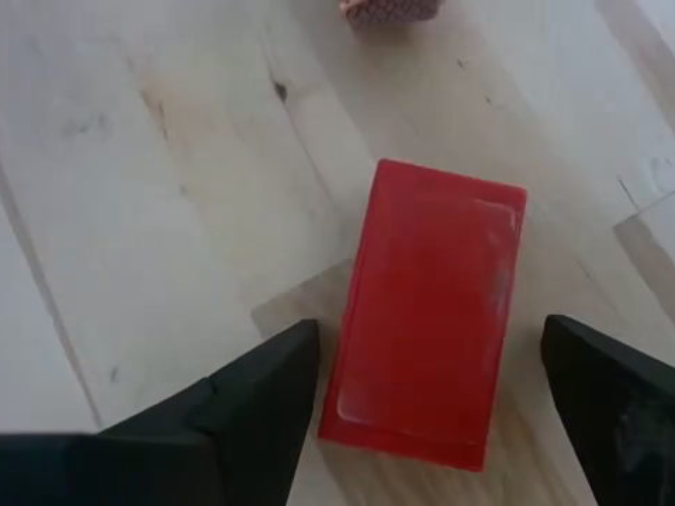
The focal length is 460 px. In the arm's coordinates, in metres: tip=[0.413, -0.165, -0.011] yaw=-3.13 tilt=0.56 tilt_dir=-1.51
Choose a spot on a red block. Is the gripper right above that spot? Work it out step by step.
Red block: at (426, 331)
Spot straight below the gripper: (436, 336)
Offset right in the picture ≈ -0.003 m
Offset up in the picture ≈ 0.000 m
Picture right, in the arm's axes = (cos(yaw), sin(yaw)) = (cos(-3.13), sin(-3.13)) = (-1.000, -0.012)
Picture up, in the arm's axes = (-sin(yaw), cos(yaw)) = (0.012, -1.000)
Move = offset right × picture right + offset up × picture up = -0.003 × (-1.000, -0.012) + 0.000 × (0.012, -1.000) = (0.003, 0.000) m
New position = tip + move = (0.413, -0.165) + (0.003, 0.000) = (0.416, -0.165) m
Distance to move = √(0.003² + 0.000²) = 0.003 m
Lined up (within 0.02 m)? 0.003 < 0.02, so yes
